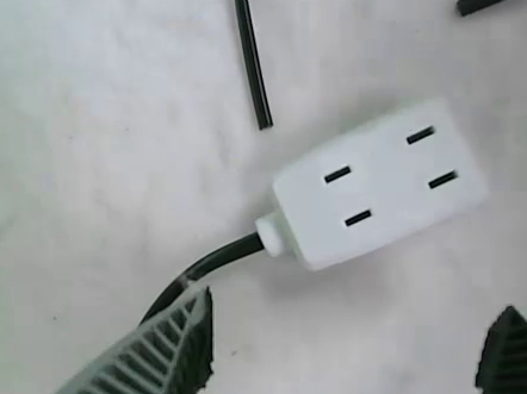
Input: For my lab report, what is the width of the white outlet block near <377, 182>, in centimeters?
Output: 2.8 centimeters
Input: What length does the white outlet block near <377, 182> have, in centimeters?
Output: 5.5 centimeters
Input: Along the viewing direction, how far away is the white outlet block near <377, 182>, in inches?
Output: 5.1 inches
